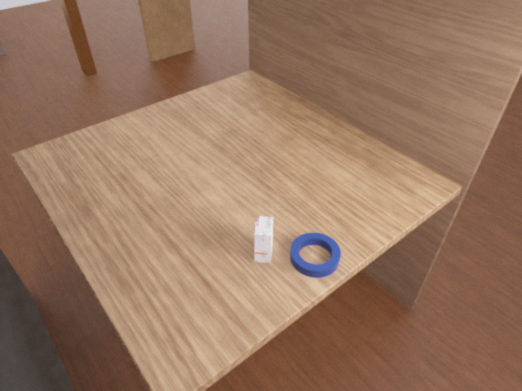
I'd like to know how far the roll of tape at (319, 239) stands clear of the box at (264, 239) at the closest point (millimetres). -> Approx. 42 mm
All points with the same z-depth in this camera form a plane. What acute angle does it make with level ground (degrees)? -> Approx. 48 degrees
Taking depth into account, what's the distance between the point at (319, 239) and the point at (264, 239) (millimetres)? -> Approx. 149 mm
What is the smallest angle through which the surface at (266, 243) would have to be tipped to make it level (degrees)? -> Approx. 90 degrees
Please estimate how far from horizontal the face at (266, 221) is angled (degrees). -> Approx. 0 degrees
